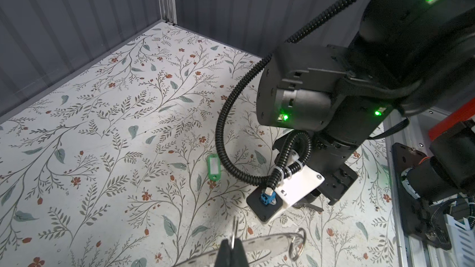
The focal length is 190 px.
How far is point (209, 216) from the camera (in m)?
0.298
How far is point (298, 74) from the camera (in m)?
0.149
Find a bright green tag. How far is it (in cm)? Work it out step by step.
Pixel: (213, 167)
Endpoints: (213, 154), (215, 181)
Apparent size = √((215 − 213)² + (181 − 154)²) = 27 px
True size ≈ 4.7 cm
Distance = focal length × true size / apparent size = 190 × 4.7 / 27 = 33.1 cm
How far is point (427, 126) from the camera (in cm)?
49.4
